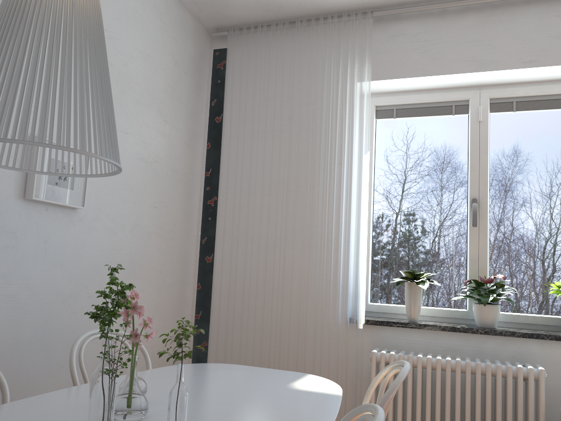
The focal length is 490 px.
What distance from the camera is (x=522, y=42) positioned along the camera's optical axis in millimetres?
2857

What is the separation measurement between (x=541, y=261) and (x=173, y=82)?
253 centimetres

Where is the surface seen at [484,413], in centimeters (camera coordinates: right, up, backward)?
(110, -104, -261)

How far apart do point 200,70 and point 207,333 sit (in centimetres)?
184

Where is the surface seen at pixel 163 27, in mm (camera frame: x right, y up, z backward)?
(-723, 1181, -3001)

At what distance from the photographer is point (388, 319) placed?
302 centimetres

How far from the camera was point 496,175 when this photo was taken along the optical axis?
306 cm

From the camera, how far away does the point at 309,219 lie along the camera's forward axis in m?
3.11

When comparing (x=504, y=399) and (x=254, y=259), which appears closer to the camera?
(x=504, y=399)

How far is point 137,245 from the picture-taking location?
2.78 metres

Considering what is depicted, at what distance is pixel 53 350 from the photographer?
2205 mm

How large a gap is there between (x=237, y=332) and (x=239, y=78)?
173 cm

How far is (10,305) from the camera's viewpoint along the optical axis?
6.53ft

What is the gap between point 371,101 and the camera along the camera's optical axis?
3344 millimetres

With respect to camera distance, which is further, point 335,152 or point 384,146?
point 384,146

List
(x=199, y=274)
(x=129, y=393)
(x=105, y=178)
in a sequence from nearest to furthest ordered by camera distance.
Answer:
(x=129, y=393) → (x=105, y=178) → (x=199, y=274)

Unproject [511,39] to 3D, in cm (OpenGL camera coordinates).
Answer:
(137, 106, -288)

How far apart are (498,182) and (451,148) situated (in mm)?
363

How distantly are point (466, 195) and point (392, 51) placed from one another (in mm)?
1040

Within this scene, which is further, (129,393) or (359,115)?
(359,115)

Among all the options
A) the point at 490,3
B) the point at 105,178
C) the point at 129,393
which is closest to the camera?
the point at 129,393

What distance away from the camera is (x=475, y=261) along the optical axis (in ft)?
9.84

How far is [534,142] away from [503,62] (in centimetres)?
53
